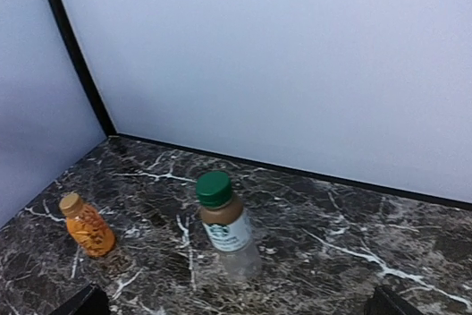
Coming at the squat orange juice bottle near (88,227) from the same side as the dark green cap near (213,186): is that the right or left in the camera image?
[1] left [2] right
Answer: 2
With the origin at the squat orange juice bottle near (88,227) and x increasing to the right in the image, is the dark green cap near (213,186)'s x coordinate positive or negative?
[1] positive [2] negative
Answer: 1
